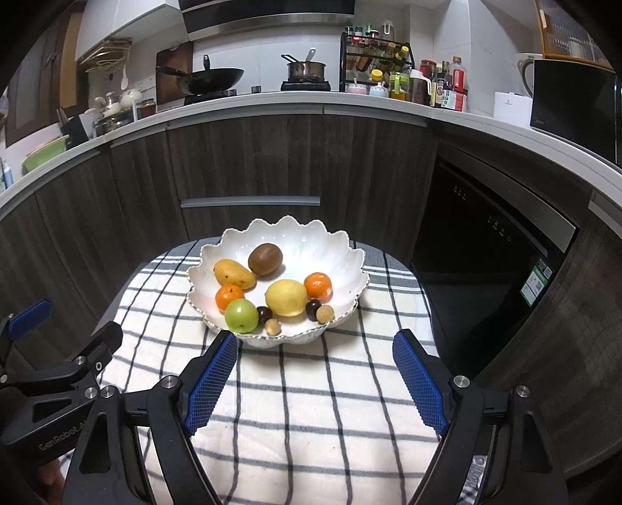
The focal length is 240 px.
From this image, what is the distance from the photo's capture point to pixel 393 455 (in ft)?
0.65

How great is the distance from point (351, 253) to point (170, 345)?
334 millimetres

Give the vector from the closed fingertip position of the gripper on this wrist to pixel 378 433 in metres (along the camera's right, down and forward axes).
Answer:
(0.073, 0.158, 0.096)

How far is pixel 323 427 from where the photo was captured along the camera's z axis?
23.5cm

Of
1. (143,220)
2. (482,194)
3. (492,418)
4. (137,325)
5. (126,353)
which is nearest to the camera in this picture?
(492,418)

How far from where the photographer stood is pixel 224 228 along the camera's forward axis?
0.95 meters

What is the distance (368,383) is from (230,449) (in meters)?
0.19

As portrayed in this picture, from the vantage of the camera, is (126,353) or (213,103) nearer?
(126,353)

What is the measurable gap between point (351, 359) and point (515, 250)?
39.2cm

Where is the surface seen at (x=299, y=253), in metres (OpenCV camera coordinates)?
(-0.030, -0.028, 0.466)

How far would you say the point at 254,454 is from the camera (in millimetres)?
202

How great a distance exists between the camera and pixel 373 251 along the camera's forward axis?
1.671 ft

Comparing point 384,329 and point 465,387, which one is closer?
point 465,387

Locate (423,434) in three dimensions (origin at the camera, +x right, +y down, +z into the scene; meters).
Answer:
(0.132, 0.202, 0.215)

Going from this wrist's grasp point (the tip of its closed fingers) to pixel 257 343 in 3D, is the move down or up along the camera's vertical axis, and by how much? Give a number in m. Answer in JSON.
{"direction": "down", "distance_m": 0.055}

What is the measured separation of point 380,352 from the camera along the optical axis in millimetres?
318

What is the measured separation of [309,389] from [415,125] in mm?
831

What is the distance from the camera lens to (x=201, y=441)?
203 mm

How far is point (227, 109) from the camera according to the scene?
0.65m

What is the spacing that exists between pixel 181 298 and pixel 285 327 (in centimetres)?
20.7

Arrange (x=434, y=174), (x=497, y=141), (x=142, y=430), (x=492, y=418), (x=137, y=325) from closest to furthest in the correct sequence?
(x=492, y=418)
(x=142, y=430)
(x=137, y=325)
(x=497, y=141)
(x=434, y=174)

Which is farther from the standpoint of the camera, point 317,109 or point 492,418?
point 317,109

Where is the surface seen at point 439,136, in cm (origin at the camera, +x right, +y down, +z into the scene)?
(42.6, -45.0, 64.8)

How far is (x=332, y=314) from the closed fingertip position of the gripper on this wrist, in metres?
0.21

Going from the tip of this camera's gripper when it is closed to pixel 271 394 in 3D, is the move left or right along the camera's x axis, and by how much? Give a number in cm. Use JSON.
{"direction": "left", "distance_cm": 5.6}

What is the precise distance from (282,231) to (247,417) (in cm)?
34.4

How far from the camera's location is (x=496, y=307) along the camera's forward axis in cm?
42.1
